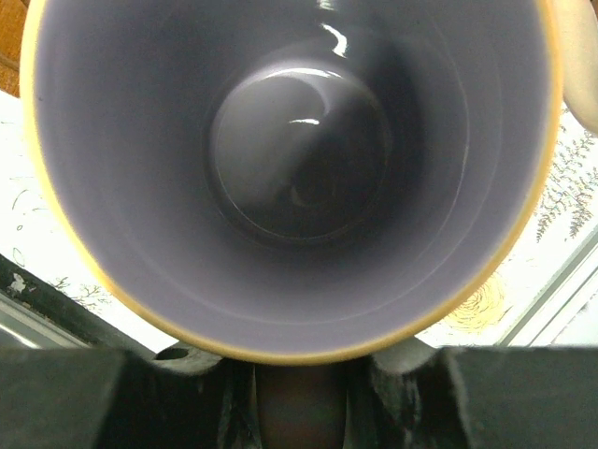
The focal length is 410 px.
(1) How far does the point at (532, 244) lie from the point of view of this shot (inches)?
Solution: Somewhere near 8.3 inches.
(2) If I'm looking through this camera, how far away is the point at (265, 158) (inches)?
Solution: The point at (265, 158) sits about 6.7 inches away.
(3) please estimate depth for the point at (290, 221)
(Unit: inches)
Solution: Maybe 6.9 inches.
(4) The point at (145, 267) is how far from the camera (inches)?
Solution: It's roughly 3.1 inches from the lens.
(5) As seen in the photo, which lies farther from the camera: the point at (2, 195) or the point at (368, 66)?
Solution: The point at (2, 195) is deeper.
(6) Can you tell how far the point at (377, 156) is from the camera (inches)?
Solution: It's roughly 6.6 inches from the lens.
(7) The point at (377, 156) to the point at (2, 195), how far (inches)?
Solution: I'd say 6.8 inches.
